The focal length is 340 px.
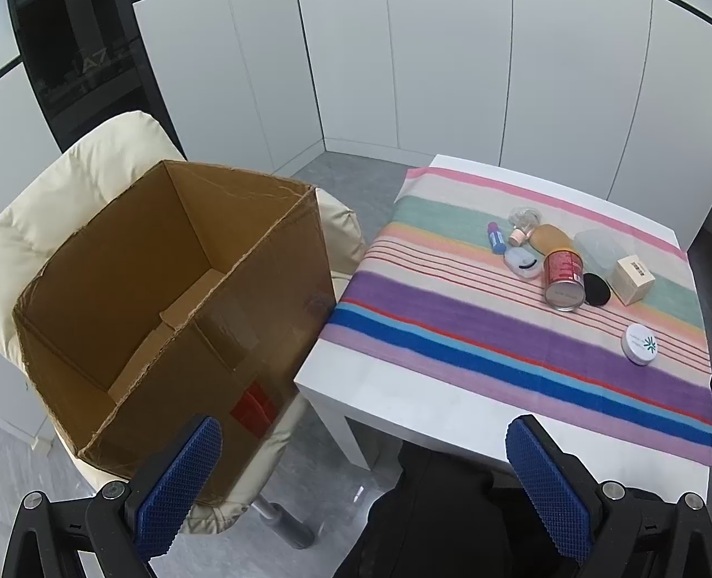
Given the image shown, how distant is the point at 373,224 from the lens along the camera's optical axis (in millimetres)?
1244

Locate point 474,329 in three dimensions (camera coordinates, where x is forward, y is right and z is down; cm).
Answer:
(37.2, 13.6, 4.5)

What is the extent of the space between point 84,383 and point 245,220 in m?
0.316

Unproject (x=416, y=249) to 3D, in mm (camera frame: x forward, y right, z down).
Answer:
(465, 84, -56)

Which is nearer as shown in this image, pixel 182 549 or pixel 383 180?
pixel 182 549

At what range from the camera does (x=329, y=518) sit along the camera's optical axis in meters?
0.622

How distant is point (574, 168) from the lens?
1.034 meters

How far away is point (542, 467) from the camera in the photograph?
0.244ft

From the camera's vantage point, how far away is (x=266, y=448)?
14.36 inches

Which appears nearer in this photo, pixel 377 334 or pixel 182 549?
pixel 377 334

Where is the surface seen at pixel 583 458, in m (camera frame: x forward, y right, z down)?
(0.253, 0.232, 0.166)

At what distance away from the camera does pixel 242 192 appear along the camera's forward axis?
363 mm

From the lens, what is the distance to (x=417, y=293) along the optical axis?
41.4 cm

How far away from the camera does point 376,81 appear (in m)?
1.248

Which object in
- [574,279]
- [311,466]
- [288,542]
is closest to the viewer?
[574,279]

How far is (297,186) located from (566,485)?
1.003 ft

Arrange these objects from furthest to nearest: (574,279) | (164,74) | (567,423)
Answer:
1. (164,74)
2. (574,279)
3. (567,423)

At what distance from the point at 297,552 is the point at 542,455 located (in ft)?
2.439

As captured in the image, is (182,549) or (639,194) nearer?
(182,549)

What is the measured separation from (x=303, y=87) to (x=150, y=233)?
128.2 centimetres

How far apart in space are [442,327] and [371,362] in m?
0.092

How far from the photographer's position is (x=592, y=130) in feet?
2.915

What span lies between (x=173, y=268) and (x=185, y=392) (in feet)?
1.053
